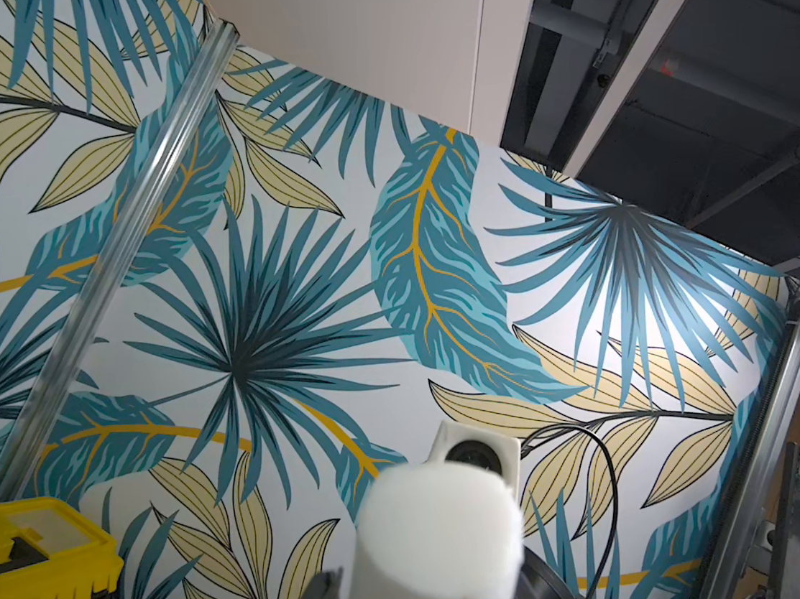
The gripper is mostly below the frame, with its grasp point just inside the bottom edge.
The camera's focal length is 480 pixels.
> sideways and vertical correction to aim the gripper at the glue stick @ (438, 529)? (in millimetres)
3mm to the right, then 35mm up
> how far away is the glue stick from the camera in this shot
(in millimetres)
65mm
